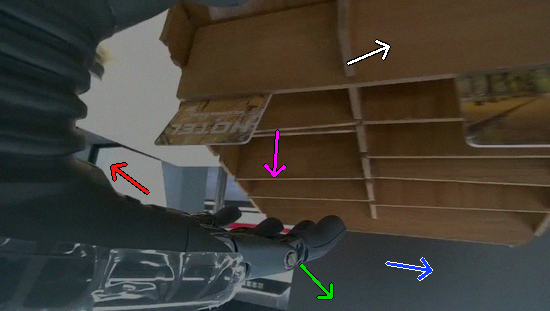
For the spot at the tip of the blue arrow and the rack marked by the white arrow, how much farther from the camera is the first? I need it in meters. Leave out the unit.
0.15

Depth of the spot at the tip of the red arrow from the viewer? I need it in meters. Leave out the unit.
3.28

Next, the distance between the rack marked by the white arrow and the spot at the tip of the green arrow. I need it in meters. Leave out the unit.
0.26

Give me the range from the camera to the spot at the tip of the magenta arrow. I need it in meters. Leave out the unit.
0.21

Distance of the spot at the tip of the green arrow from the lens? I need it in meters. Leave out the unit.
0.29

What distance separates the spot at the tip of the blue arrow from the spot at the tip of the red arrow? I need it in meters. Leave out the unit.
3.65

